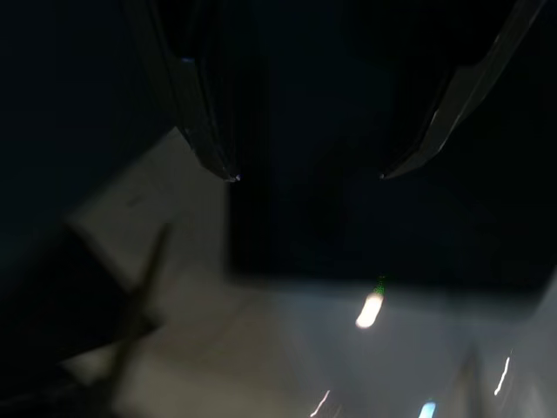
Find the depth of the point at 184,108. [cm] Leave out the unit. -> 7.8
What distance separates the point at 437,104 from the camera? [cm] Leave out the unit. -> 7.5
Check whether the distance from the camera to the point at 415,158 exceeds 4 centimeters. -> yep
